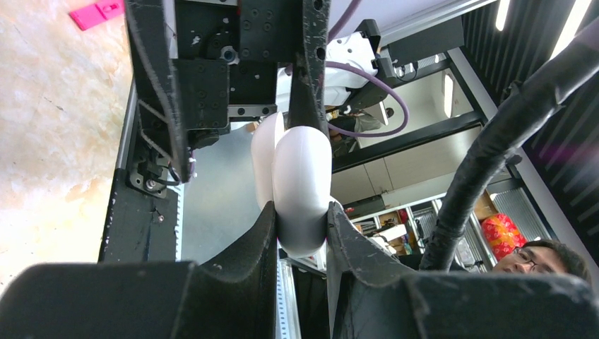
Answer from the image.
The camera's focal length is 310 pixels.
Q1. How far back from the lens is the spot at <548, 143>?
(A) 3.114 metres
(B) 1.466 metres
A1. A

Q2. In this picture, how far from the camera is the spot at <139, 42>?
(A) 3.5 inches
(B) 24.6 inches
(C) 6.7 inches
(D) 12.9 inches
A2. C

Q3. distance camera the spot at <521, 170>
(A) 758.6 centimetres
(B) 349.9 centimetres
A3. B

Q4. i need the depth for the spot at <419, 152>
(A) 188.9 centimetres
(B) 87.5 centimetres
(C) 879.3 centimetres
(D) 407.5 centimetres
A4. D

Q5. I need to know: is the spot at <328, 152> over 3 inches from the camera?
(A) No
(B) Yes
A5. B

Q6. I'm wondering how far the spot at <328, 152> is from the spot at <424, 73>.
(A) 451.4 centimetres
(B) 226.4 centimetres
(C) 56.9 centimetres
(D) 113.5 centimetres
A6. A

